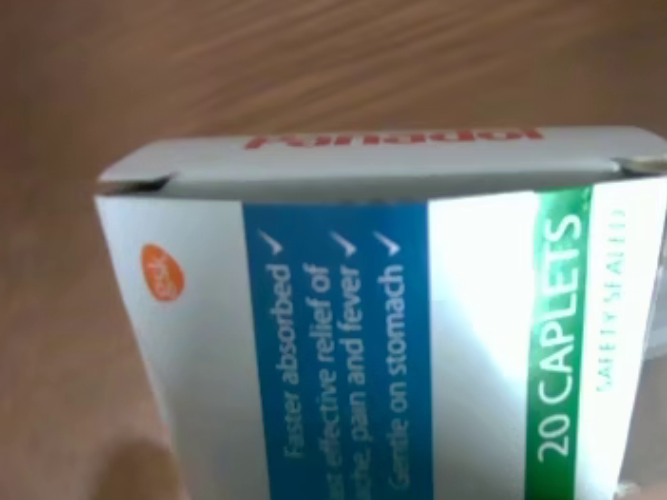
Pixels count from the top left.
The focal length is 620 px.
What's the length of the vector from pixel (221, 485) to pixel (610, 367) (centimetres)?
I'd say 4 centimetres.
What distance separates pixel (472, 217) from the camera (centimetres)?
Somewhere near 5 centimetres.
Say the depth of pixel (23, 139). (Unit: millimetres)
Roughly 241 millimetres.
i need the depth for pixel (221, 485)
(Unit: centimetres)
About 6 centimetres.
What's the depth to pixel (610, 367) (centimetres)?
Approximately 6 centimetres.
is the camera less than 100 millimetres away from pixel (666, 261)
no
